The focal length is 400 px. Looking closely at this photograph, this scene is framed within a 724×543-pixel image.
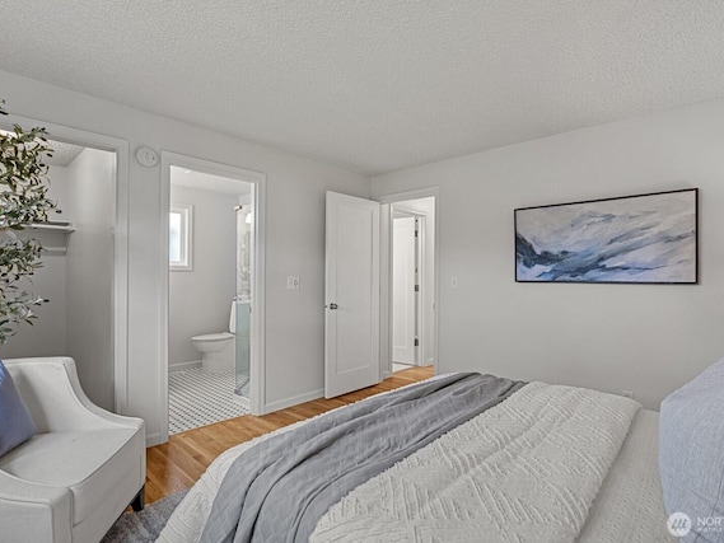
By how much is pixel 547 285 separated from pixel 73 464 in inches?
129

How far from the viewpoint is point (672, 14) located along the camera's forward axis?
1.75 m

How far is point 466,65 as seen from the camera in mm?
2219

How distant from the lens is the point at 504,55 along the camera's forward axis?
211 centimetres

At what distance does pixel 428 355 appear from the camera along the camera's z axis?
5.70 meters

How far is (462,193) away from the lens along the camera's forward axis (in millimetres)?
3862

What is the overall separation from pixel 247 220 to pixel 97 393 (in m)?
2.31

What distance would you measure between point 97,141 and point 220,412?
2428mm

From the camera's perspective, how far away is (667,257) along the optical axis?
270 cm

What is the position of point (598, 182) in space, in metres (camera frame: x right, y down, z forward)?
(1.87, -0.70, 3.04)

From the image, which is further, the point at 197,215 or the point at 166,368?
the point at 197,215

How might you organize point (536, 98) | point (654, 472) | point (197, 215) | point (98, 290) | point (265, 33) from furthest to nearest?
point (197, 215), point (98, 290), point (536, 98), point (265, 33), point (654, 472)

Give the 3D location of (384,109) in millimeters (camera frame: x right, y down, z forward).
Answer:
(170, -1166, 2845)

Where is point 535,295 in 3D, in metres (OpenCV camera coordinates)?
(1.50, 0.21, 3.36)

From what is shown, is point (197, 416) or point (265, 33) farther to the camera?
point (197, 416)

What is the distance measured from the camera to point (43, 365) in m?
2.13

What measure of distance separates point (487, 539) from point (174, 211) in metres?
5.37

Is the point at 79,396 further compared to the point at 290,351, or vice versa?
the point at 290,351

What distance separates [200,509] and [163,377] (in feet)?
6.35

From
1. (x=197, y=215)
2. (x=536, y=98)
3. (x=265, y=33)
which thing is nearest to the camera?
(x=265, y=33)

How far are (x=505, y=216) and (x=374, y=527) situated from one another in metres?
3.11

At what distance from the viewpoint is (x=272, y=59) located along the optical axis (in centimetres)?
220

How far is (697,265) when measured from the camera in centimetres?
260
